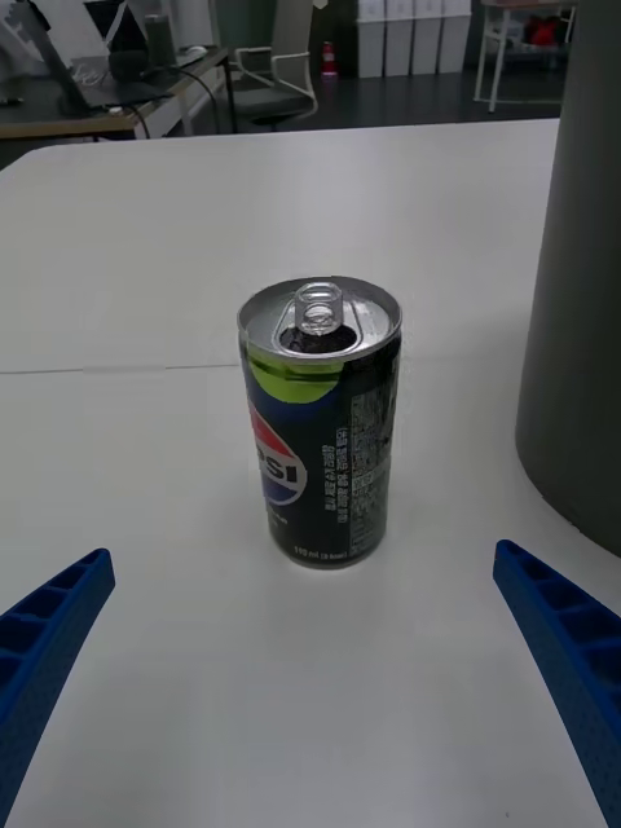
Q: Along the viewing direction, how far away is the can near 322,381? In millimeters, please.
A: 149
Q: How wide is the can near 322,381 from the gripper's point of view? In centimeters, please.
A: 4.9
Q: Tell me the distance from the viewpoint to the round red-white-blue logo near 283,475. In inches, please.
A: 7.1
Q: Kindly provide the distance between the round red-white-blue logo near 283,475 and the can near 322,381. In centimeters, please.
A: 4.5
